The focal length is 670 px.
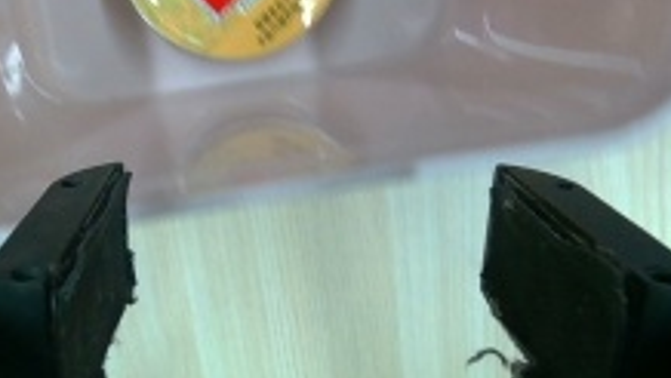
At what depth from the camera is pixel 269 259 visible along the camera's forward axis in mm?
256

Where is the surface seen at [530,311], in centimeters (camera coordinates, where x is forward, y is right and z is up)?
(9.4, 2.6, -1.6)

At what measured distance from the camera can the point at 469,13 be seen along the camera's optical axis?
24.8cm

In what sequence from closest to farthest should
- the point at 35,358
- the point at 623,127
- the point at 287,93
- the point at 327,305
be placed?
the point at 35,358 → the point at 623,127 → the point at 287,93 → the point at 327,305

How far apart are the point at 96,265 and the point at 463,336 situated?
0.222 meters

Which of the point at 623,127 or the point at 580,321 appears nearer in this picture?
the point at 580,321

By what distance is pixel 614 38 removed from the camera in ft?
0.493

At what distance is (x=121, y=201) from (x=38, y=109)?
14.3 centimetres

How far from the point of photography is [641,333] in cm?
7.4

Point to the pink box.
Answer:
[583,109]

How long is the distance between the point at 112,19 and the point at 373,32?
0.092m

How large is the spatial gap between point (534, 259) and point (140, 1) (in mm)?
149

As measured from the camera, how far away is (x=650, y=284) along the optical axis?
73 millimetres

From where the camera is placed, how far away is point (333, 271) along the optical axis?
0.263 metres

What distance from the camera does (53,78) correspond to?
217 millimetres

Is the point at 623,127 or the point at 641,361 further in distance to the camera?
the point at 623,127

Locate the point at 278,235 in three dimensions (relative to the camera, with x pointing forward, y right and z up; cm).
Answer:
(25.4, -2.2, -1.7)

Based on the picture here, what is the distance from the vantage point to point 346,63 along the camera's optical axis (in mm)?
243
